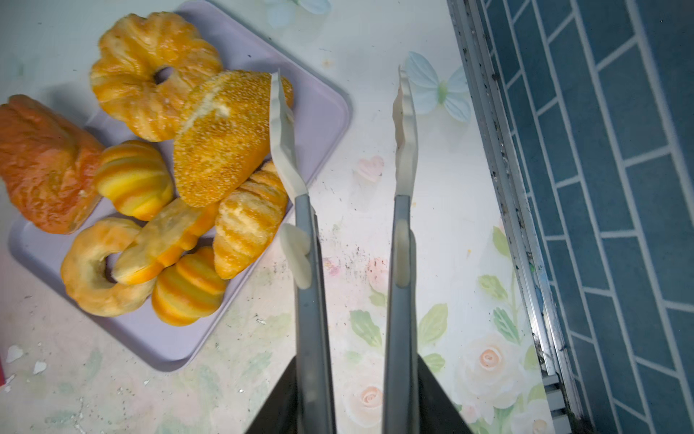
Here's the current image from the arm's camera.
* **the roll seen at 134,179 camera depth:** 271 mm
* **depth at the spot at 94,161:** 286 mm
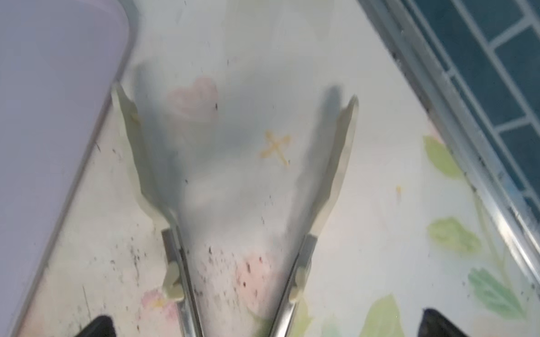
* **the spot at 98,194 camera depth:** 205 mm
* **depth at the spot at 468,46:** 274 mm
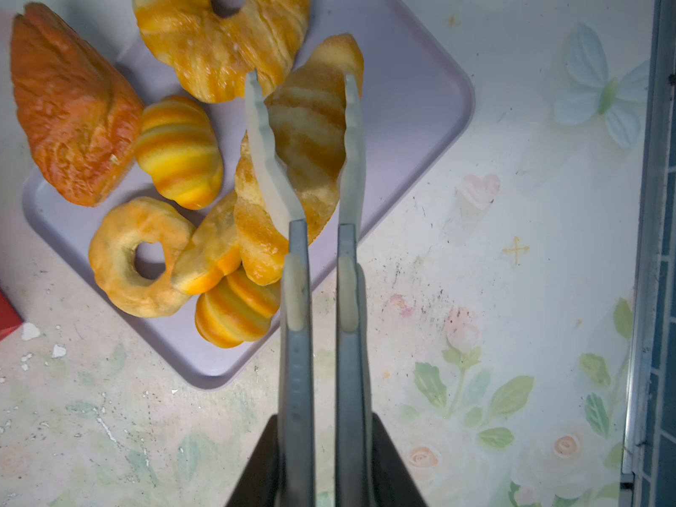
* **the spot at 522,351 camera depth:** 302 mm
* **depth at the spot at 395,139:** 282 mm
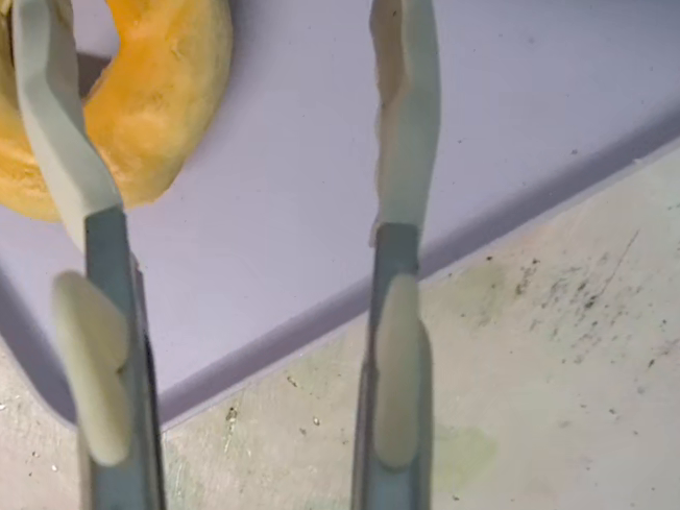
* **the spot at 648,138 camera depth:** 232 mm
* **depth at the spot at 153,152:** 202 mm
